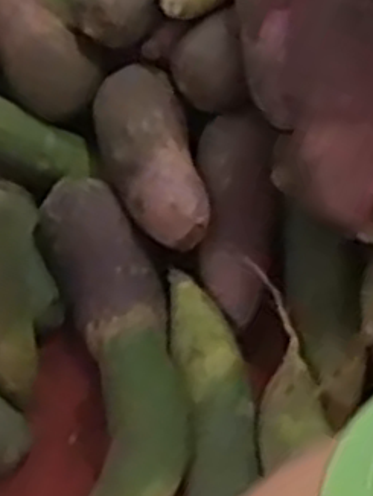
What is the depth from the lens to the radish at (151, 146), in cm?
78.2
